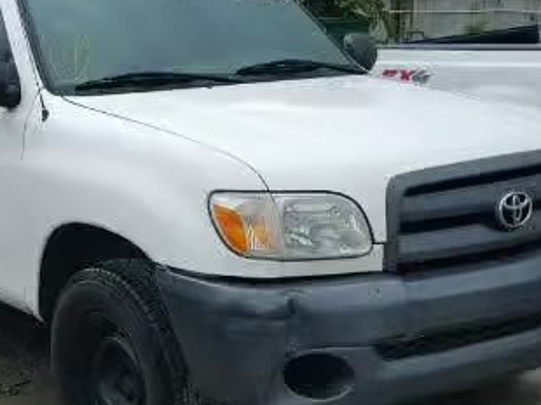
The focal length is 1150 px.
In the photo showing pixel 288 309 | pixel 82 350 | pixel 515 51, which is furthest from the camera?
pixel 515 51

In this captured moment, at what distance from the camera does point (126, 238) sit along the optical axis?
367 centimetres

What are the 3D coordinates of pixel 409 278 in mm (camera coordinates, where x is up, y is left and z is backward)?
(-232, -423, -3534)

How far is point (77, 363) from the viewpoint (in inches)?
160

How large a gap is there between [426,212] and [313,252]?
15.8 inches

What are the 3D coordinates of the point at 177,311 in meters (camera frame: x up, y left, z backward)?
(-0.33, 0.28, -3.48)

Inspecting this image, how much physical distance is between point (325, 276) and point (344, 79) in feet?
4.94

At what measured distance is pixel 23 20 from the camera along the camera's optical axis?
4433 mm

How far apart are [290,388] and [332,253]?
0.42 meters

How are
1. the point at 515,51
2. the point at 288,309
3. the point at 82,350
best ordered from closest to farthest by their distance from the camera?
1. the point at 288,309
2. the point at 82,350
3. the point at 515,51

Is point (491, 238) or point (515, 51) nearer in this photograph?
point (491, 238)

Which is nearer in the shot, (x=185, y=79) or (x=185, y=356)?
(x=185, y=356)

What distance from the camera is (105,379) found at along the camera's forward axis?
13.2 ft

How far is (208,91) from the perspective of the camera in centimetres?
427

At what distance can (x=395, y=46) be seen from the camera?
782cm

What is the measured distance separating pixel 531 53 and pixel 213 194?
3793 millimetres

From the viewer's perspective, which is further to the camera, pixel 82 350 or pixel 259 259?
pixel 82 350

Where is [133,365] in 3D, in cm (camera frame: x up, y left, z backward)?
(-55, 46, -385)

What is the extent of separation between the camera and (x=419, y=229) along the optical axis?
11.9ft

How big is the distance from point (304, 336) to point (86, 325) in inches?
37.7

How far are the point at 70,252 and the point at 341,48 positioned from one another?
1930mm

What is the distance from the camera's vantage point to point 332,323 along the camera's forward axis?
11.0 feet

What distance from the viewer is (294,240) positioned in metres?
3.44
